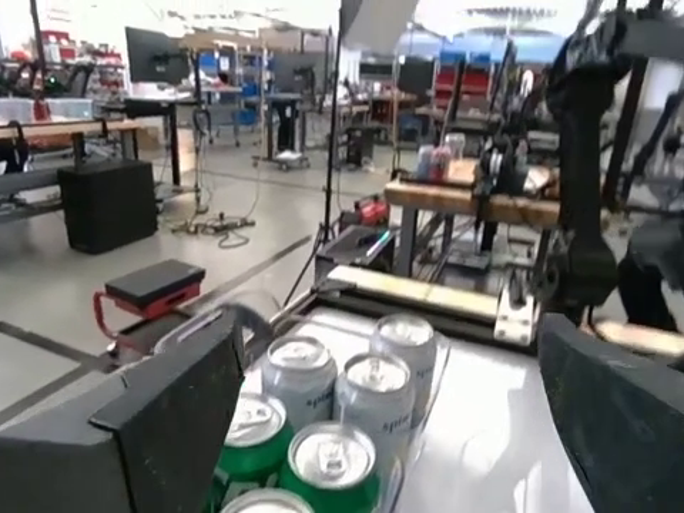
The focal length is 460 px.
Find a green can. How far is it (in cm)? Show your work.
Position in the image: (260, 433)
Edge pixels: (245, 481), (270, 398)
Apparent size = sqrt((270 - 245)^2 + (481 - 398)^2) = 87 px
True size: about 5.7 cm
Depth = focal length * true size / apparent size = 460 * 5.7 / 87 = 30.1 cm
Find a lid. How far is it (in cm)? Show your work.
Position in the image: (329, 451)
Edge pixels: (288, 456), (374, 456)
Apparent size = 374 - 288 = 86 px
True size: about 5.3 cm
Depth = focal length * true size / apparent size = 460 * 5.3 / 86 = 28.3 cm
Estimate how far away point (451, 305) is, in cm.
74.4
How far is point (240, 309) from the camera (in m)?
0.608
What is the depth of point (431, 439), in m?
0.481
